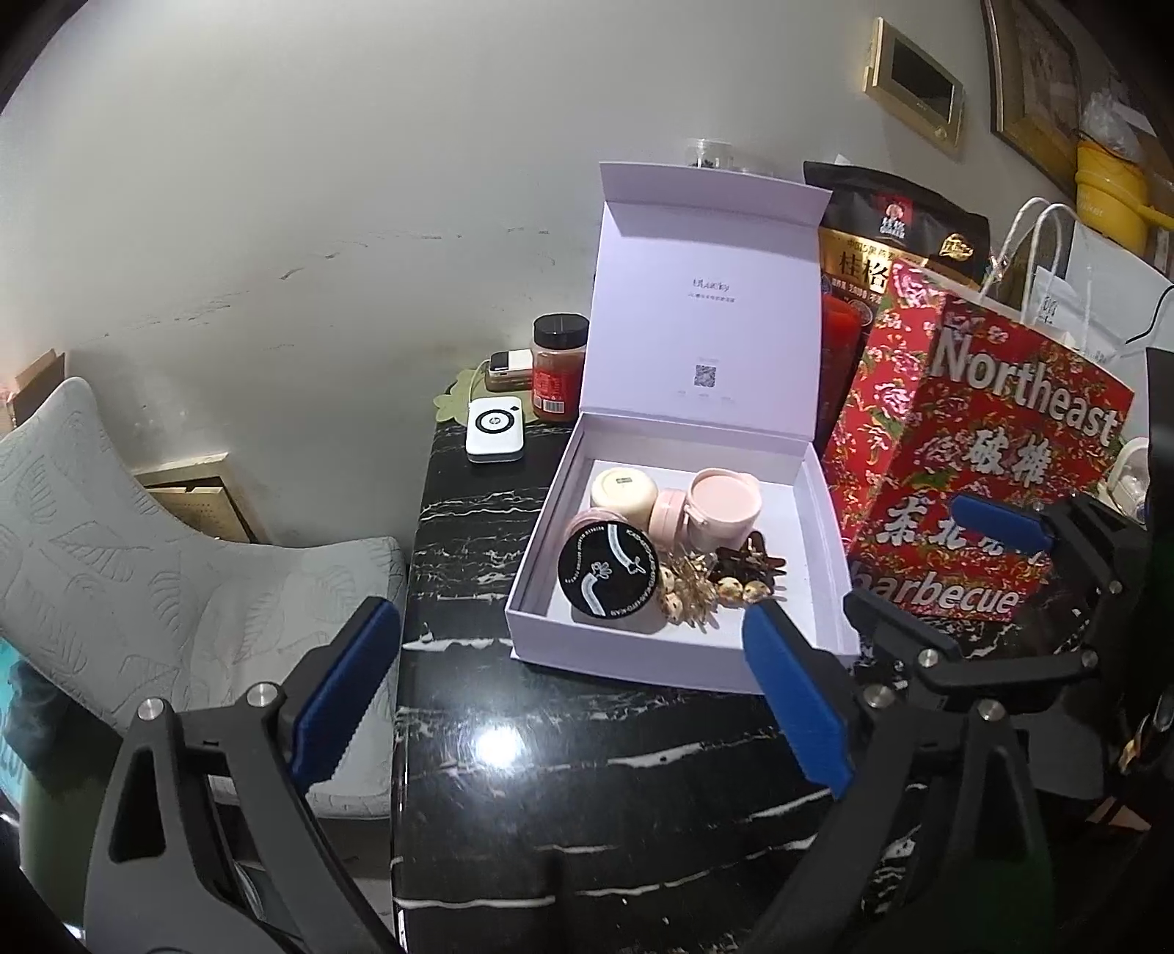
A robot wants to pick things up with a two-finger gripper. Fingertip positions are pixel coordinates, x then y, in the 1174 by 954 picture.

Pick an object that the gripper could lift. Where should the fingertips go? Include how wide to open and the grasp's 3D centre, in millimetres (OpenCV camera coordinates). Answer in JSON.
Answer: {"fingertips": [[461, 440], [531, 442]], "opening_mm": 77, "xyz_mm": [-81, -32, 472]}

